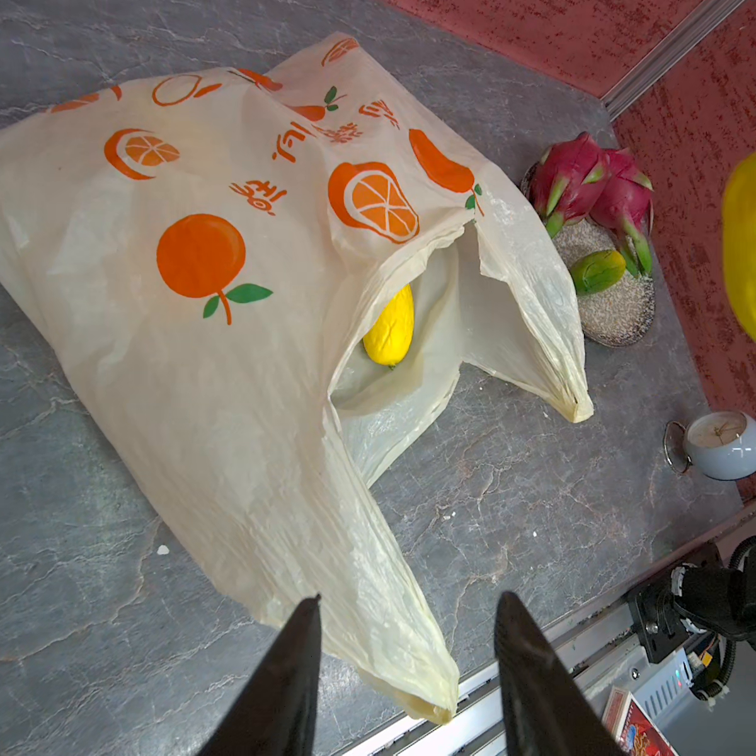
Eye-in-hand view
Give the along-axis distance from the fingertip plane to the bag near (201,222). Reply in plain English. The gripper's remaining advance to be level with the bag is 6.6 inches.
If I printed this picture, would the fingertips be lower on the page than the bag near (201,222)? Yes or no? Yes.
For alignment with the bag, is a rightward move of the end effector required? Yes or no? No
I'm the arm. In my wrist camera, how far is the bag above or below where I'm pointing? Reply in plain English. The vertical component of the bag's offset from the gripper axis, in the wrist image, is 2.2 inches up.
